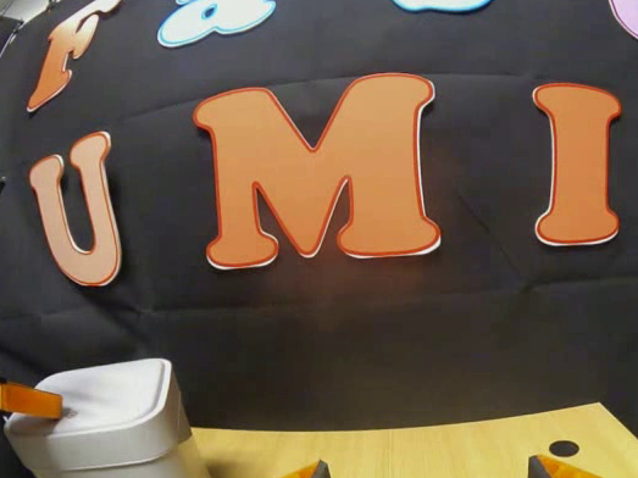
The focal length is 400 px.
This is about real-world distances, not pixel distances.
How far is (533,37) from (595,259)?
1.509 feet

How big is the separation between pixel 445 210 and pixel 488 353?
0.908 ft

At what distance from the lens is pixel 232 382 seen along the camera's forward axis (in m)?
0.650

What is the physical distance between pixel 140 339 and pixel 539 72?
0.885m

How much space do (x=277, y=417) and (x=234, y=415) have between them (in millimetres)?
85

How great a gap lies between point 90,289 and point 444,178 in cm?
66.5

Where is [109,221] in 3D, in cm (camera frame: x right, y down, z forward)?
(-37.8, -5.0, 62.9)

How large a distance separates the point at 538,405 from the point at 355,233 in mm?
484

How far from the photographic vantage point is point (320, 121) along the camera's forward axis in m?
0.575

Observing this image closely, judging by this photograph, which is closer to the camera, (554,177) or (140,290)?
(554,177)

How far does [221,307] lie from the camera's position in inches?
24.88

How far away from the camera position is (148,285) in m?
0.653

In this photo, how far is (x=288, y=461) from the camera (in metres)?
0.555

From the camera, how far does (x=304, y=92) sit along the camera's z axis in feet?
1.897

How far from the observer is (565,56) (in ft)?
1.696

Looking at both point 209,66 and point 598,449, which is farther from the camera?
point 209,66

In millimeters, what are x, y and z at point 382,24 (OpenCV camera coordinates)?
(77, -408, 557)

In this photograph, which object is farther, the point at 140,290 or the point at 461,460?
the point at 140,290

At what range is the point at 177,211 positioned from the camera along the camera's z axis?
623 millimetres

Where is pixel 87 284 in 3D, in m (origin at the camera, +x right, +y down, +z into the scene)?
(-0.452, 0.075, 0.653)

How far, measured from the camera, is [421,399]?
1.969 ft
